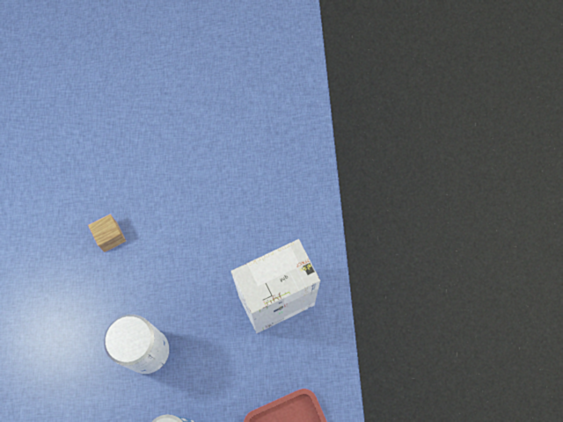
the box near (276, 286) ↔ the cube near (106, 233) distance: 30.7 cm
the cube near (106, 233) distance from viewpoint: 95.2 cm
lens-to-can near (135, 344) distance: 81.2 cm
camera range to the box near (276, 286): 79.8 cm
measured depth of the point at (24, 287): 96.3 cm
